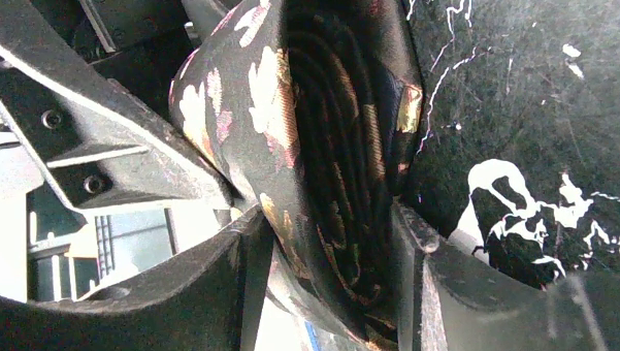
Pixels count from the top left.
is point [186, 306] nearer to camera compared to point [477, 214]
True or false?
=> True.
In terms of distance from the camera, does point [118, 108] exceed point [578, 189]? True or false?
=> True.
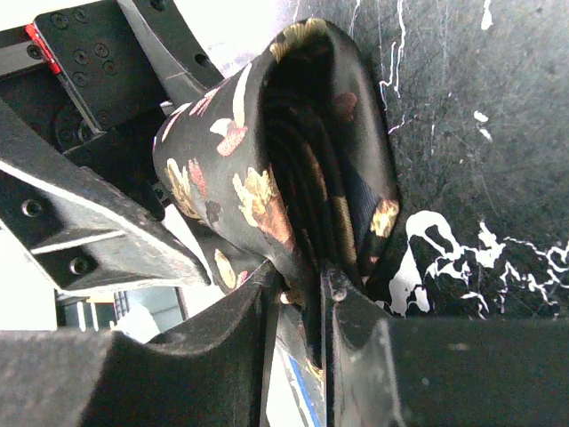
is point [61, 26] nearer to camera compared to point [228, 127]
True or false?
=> False.
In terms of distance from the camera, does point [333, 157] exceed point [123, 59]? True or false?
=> False.
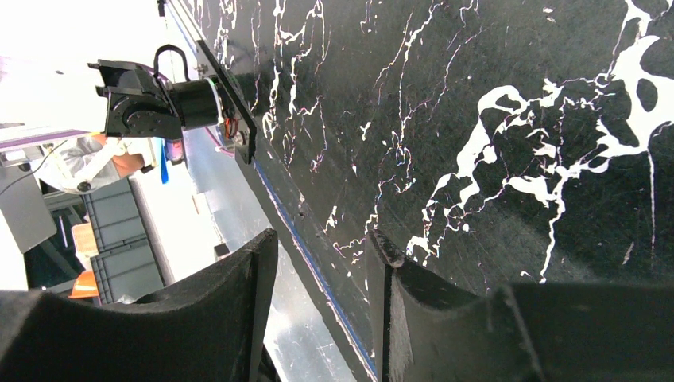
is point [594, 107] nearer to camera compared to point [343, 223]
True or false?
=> True.
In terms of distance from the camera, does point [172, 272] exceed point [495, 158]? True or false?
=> True.
